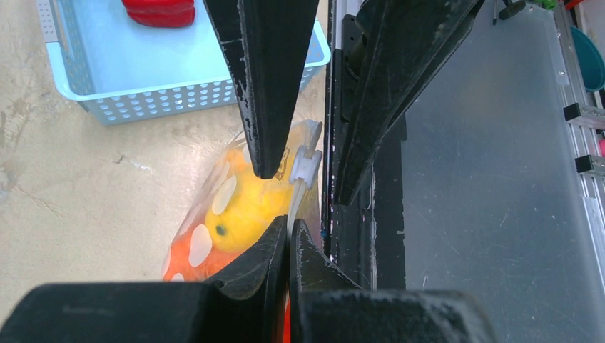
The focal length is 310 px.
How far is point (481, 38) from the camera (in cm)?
61.5
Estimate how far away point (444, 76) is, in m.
0.554
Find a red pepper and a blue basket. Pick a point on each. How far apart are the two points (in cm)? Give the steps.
Red pepper: pixel (179, 13), depth ≈ 40.0 cm
Blue basket: pixel (139, 71), depth ≈ 39.4 cm
Offset in the image plane ≈ 9.2 cm
Depth offset = 40.0 - 39.4 = 0.6 cm
Distance = sqrt(offset in the image plane^2 + depth offset^2) = sqrt(9.2^2 + 0.6^2) = 9.2 cm
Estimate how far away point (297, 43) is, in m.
0.095
